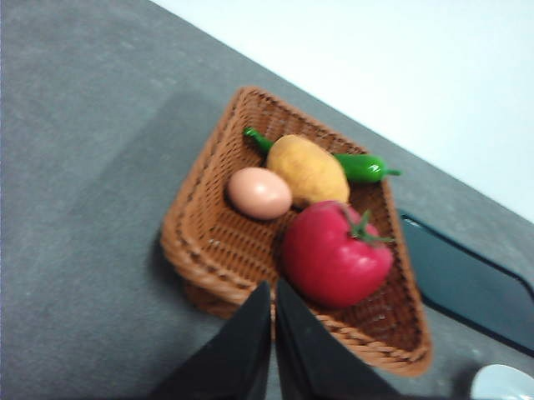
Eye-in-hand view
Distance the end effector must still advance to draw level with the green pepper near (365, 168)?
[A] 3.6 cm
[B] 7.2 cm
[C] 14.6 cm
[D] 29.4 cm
[D] 29.4 cm
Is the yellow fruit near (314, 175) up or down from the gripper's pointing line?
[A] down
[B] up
[A] down
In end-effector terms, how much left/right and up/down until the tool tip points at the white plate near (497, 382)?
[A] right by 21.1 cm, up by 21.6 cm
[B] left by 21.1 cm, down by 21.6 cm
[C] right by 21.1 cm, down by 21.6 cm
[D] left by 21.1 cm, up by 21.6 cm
[C] right by 21.1 cm, down by 21.6 cm
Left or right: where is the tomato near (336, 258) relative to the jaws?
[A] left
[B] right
[B] right
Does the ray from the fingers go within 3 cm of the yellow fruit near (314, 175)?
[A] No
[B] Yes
[A] No
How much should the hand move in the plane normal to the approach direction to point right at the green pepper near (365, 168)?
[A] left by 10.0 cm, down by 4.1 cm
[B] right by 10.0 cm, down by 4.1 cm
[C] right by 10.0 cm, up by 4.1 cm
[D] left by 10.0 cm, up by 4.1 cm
[B] right by 10.0 cm, down by 4.1 cm
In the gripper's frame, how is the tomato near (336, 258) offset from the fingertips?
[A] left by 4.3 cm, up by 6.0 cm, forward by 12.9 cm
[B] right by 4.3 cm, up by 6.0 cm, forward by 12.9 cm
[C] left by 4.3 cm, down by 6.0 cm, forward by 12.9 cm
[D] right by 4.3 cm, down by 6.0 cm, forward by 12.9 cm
[D] right by 4.3 cm, down by 6.0 cm, forward by 12.9 cm
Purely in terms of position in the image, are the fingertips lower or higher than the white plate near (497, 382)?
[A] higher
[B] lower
[A] higher
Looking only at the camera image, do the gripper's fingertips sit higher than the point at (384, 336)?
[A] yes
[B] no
[A] yes
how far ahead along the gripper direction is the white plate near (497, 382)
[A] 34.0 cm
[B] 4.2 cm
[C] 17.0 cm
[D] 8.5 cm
[C] 17.0 cm
